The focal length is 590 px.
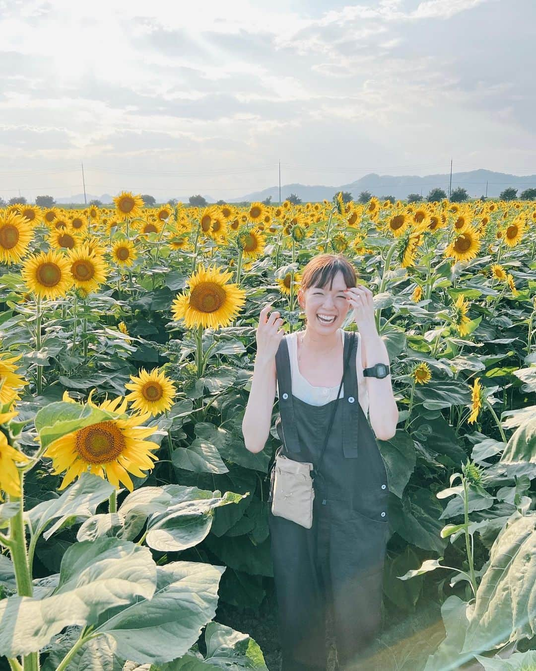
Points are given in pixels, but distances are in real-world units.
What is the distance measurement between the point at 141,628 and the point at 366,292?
1.51 meters

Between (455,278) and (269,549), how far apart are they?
2695 mm

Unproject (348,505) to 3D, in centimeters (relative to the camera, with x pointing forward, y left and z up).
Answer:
(236, -32, -67)

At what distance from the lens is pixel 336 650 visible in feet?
9.07

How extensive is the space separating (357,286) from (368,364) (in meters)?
0.36

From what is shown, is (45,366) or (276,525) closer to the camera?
(276,525)

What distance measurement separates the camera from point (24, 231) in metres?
4.21

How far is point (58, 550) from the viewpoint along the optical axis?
255 centimetres

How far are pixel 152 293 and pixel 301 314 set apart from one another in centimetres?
232

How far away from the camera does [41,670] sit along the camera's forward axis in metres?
1.38

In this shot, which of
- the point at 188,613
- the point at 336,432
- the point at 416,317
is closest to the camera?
the point at 188,613

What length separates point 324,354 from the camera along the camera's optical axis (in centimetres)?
247

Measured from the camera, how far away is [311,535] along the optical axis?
2.42 m

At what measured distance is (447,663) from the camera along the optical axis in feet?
6.39

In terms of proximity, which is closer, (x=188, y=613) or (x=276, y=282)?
(x=188, y=613)

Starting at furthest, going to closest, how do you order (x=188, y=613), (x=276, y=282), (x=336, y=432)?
(x=276, y=282)
(x=336, y=432)
(x=188, y=613)

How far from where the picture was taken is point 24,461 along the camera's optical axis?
0.96 meters

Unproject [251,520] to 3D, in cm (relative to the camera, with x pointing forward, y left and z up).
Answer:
(301, 8, -93)

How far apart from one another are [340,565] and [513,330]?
13.4 feet

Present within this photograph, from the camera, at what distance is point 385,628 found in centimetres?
288

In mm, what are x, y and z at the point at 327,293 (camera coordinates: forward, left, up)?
(2385, -238, 168)

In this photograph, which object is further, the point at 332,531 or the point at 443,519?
the point at 443,519

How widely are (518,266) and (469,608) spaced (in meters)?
6.34
